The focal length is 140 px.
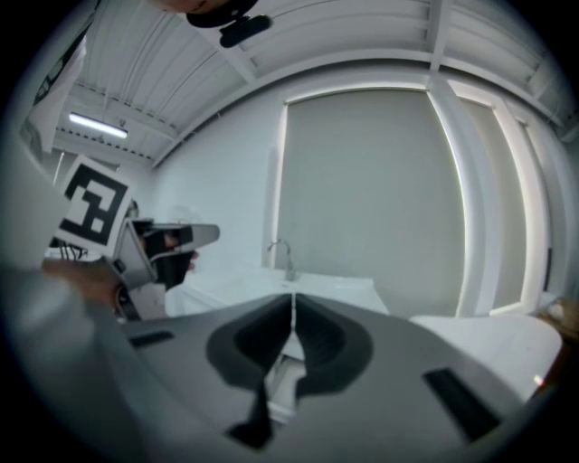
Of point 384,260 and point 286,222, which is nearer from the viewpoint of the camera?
point 384,260

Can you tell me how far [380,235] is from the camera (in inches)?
32.91

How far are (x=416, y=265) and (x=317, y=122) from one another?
4.683ft

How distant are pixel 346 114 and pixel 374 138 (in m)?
0.368

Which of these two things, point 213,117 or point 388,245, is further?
point 213,117

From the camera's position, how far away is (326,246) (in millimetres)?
987

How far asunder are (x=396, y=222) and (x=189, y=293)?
130.4cm

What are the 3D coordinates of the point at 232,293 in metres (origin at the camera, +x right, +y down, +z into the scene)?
(-0.318, 0.340, 0.654)

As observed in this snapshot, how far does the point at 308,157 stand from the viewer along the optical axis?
42.87 inches

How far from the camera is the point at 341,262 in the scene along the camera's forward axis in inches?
36.76

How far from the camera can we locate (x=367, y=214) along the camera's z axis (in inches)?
34.61

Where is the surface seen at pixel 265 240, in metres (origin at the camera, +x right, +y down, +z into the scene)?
(-0.206, 0.083, 1.054)

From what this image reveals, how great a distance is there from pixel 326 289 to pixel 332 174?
822 millimetres

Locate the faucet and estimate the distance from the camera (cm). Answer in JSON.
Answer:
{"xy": [289, 270], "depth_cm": 85.5}

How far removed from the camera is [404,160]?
0.773 metres

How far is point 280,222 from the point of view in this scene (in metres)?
1.162

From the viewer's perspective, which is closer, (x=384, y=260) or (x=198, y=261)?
(x=384, y=260)

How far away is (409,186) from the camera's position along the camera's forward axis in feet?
2.500
